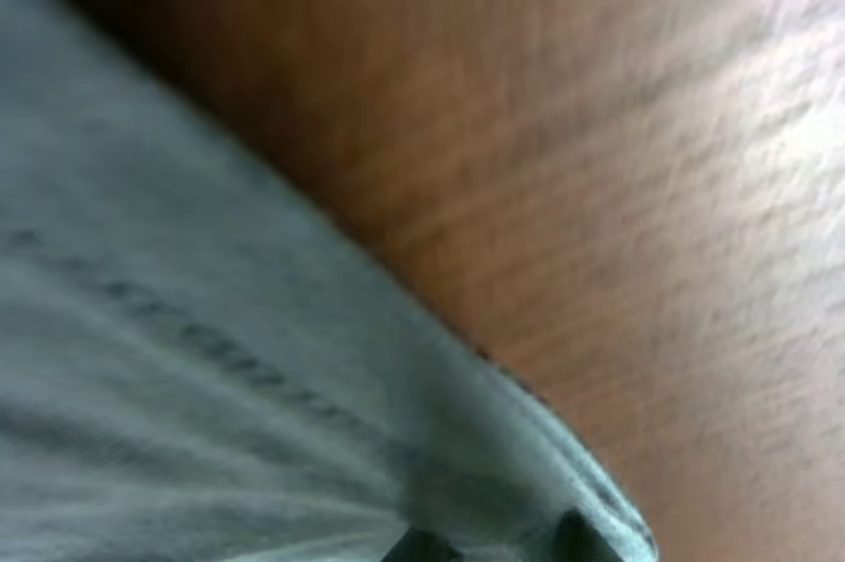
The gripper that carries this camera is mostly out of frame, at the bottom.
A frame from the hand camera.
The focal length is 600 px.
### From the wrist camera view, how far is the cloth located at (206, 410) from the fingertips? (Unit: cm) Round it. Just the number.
5

